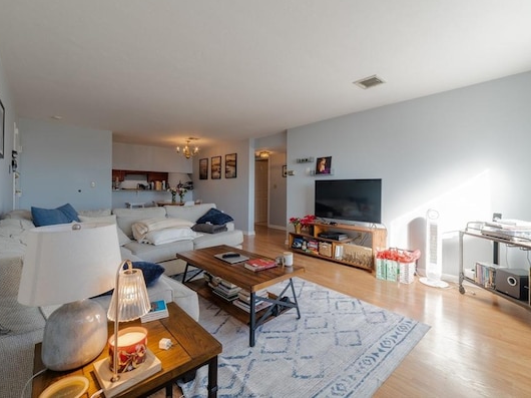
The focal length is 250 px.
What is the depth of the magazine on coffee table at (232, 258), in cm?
240.7
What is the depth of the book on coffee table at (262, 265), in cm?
218.2
